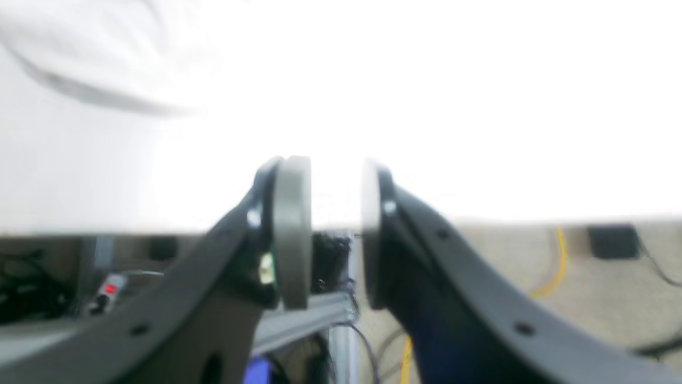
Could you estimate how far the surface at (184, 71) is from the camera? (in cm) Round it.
24 centimeters.
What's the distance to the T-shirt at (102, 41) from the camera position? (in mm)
238 millimeters.
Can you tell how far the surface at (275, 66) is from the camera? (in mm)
233 millimeters.
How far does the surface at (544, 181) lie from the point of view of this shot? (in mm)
195 millimeters.
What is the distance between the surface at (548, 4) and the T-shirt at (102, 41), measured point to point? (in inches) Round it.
11 inches.
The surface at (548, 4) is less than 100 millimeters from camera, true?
Nope.
